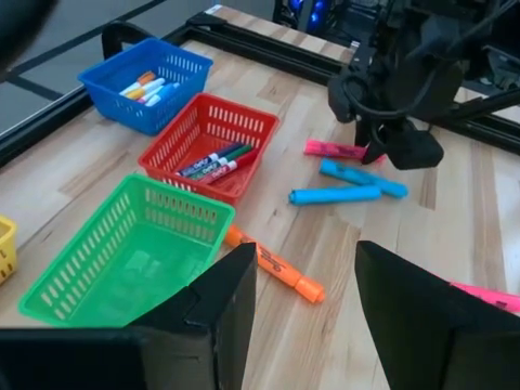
To crop the orange marker @ (271, 263) out of the photo while keeping the pink marker @ (316, 147), which edge should you trim from: bottom or top?

bottom

Treated as a south-up map, would the orange marker @ (271, 263) lie to the south of the pink marker @ (316, 147)?

no

